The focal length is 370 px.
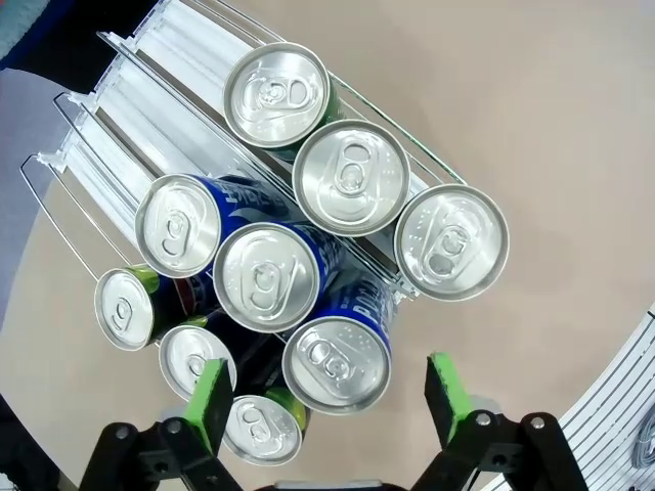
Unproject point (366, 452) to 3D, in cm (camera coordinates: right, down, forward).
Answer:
(3.7, 20.1, 32.6)

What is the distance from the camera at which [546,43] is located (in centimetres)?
25.8

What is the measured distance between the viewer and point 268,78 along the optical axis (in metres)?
0.160

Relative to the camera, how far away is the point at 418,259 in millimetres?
159

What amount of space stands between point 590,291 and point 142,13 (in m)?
0.519

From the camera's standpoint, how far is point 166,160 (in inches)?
12.34

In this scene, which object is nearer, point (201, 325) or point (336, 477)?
point (201, 325)

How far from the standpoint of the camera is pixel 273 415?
0.641ft

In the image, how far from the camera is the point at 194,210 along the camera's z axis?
0.562 feet

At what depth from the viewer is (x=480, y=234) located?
154 millimetres

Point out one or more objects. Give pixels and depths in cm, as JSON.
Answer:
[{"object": "upright beverage cans", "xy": [337, 364], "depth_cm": 17.0}]

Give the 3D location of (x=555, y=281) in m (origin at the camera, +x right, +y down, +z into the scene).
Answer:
(0.200, 0.029, 0.284)

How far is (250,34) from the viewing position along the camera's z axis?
292 millimetres

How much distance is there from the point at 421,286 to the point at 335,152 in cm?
7.1

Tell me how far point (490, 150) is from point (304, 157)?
0.192 meters

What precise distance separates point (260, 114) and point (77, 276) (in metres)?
0.329

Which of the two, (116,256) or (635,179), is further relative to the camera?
(116,256)

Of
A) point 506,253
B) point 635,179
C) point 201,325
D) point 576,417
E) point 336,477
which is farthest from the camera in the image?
point 576,417
